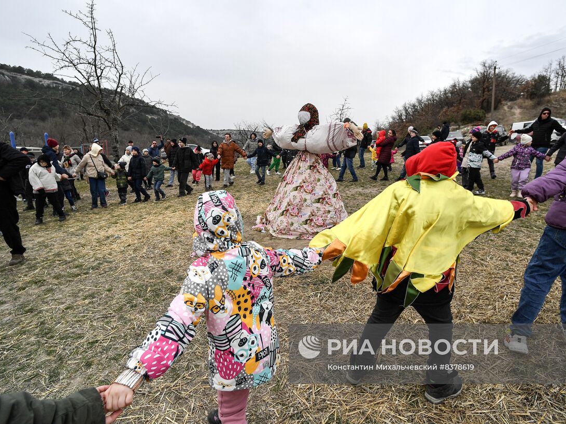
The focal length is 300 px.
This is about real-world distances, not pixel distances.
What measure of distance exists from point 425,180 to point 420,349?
1.72 m

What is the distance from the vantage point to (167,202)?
9.93 metres

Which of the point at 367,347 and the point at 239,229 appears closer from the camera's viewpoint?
the point at 239,229

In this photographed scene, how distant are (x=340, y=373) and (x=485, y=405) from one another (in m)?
1.08

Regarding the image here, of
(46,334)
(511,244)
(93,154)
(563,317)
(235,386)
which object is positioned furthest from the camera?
(93,154)

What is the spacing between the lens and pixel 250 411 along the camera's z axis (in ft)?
7.51

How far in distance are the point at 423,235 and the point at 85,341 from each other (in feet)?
11.2

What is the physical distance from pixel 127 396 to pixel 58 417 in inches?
10.2

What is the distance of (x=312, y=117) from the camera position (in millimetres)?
5235

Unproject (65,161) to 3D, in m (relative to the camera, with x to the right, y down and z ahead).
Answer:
(-7.63, -1.77, 10.82)

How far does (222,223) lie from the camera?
1.61m

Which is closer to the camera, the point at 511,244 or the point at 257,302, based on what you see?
the point at 257,302

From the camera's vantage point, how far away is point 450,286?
6.85 ft

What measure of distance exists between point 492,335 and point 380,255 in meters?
1.82

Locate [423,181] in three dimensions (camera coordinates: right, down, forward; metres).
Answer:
(0.94, -0.20, 2.00)

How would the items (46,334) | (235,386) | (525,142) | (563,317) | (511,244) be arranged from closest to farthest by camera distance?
(235,386)
(563,317)
(46,334)
(511,244)
(525,142)

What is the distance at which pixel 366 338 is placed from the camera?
7.76 ft

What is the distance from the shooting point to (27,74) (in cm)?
5904

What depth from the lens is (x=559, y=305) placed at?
3.10 m

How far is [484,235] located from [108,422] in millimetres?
6028

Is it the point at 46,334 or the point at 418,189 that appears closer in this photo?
the point at 418,189

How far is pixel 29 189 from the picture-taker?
9.01 meters

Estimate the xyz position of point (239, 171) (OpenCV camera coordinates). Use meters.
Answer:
(-2.44, -2.30, 17.06)
